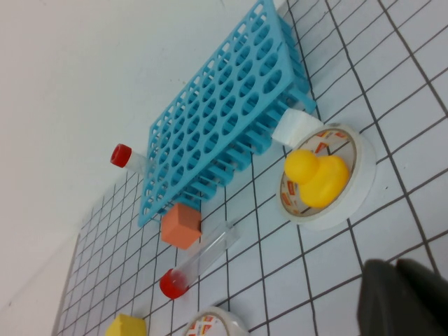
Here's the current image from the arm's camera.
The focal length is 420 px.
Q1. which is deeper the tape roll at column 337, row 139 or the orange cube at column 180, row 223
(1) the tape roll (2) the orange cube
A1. 2

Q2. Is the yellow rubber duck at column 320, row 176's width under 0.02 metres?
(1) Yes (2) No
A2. 2

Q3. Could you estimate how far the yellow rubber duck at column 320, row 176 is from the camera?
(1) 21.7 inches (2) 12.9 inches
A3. 2

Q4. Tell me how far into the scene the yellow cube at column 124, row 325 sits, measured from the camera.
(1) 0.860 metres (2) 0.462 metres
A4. 2

